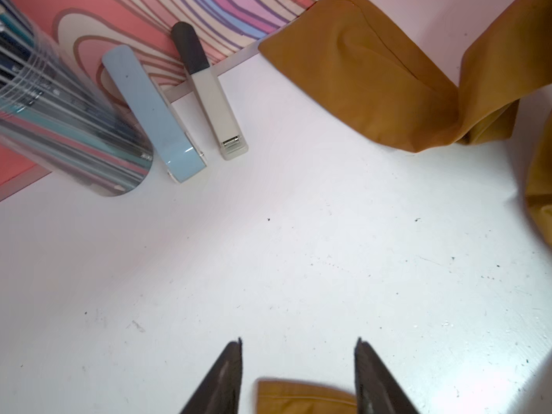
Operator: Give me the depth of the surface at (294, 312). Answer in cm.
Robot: 26.6 centimeters
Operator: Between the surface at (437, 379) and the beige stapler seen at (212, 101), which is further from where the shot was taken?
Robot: the beige stapler seen at (212, 101)
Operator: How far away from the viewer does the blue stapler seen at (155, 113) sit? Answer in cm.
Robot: 28.6 centimeters
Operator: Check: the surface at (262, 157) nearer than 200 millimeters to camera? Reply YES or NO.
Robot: NO
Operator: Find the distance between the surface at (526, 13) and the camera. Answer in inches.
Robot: 8.4 inches
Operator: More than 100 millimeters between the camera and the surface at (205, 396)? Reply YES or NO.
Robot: NO
